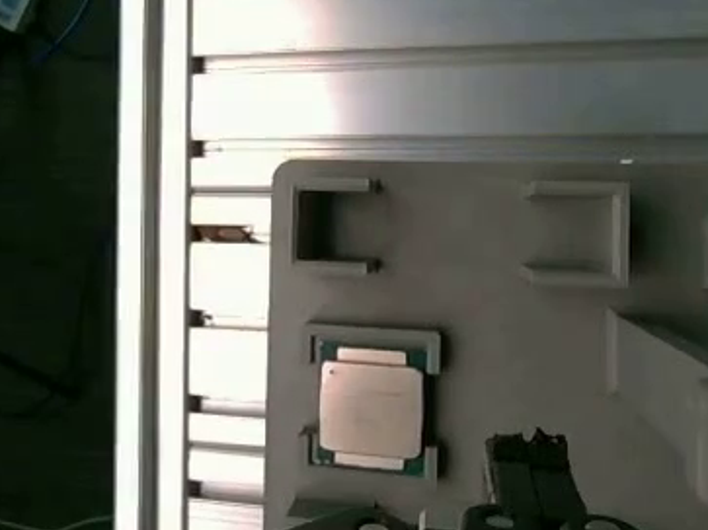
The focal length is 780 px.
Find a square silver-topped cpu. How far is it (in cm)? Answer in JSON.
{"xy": [369, 402], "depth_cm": 31.9}
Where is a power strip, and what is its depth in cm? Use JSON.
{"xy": [8, 8], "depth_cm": 130.5}
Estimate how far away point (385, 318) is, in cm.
32.8
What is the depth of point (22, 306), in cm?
129.3
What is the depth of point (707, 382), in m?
0.185
